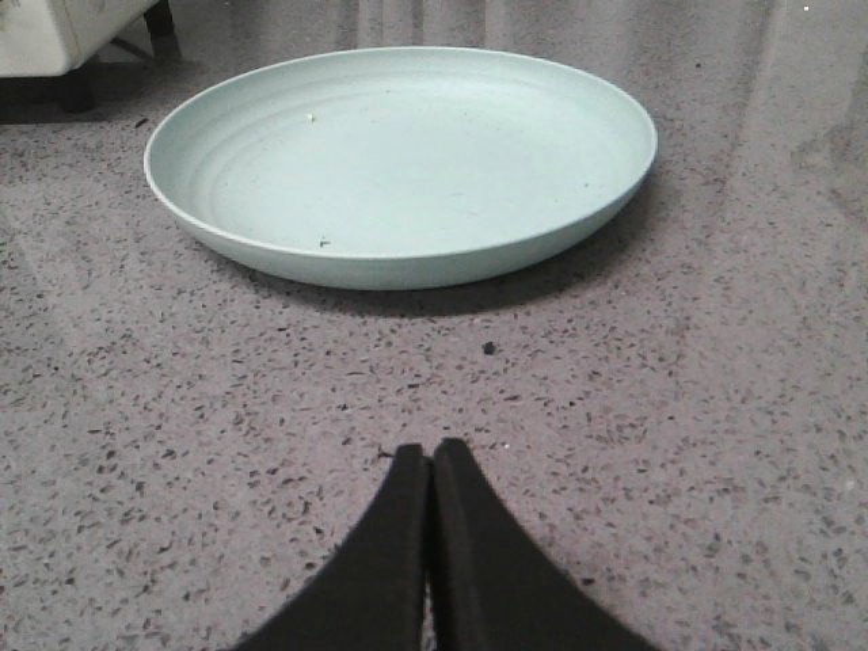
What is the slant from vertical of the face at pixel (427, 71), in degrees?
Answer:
38 degrees
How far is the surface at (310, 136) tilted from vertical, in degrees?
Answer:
87 degrees
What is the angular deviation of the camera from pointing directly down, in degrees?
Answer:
51 degrees
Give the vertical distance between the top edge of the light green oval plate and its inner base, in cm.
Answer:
2.4 cm
